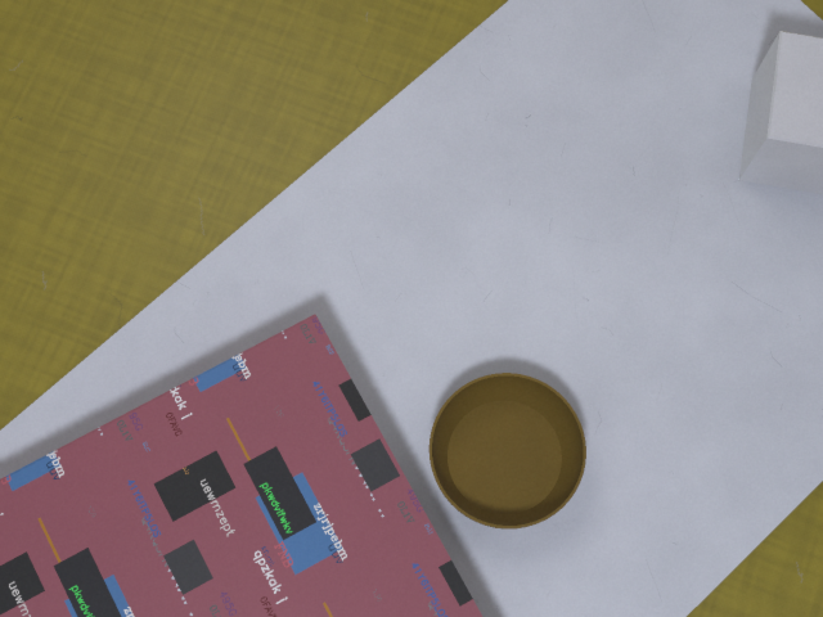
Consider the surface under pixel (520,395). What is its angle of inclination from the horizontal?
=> About 60°
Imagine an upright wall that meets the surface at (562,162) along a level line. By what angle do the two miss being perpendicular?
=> About 0°
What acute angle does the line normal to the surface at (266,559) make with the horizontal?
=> About 90°
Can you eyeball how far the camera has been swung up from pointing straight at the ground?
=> About 16°
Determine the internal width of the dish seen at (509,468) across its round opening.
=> About 5 cm
